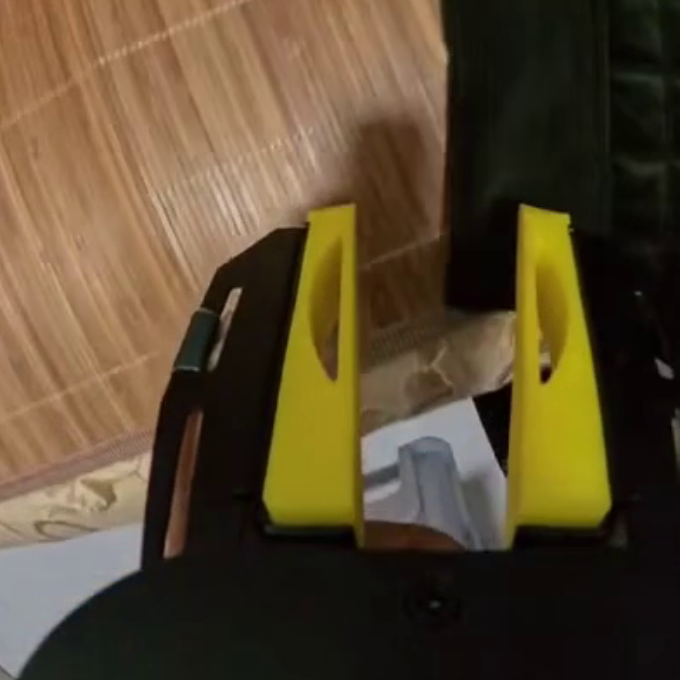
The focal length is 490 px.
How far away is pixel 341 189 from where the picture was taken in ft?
0.755

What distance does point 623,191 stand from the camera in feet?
0.823

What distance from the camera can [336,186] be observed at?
229 millimetres

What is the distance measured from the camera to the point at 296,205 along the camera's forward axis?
0.808ft
